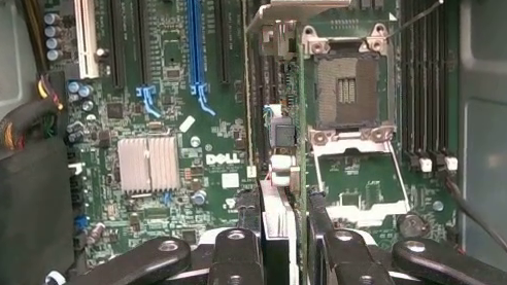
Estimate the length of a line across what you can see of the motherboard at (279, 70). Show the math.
Actual span ≈ 30.6 cm
Endpoints: (67, 88), (457, 55)
Apparent span = √((457 − 67)² + (88 − 55)²) = 391 px
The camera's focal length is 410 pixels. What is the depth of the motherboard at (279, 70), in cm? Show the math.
Distance = focal length × actual span / apparent span = 410 × 30.6 / 391 = 32.1 cm
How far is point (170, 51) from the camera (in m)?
0.315
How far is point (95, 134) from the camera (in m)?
0.317
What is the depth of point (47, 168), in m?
0.269
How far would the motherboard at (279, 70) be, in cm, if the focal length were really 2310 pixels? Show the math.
Distance = focal length × actual span / apparent span = 2310 × 30.6 / 391 = 180.8 cm
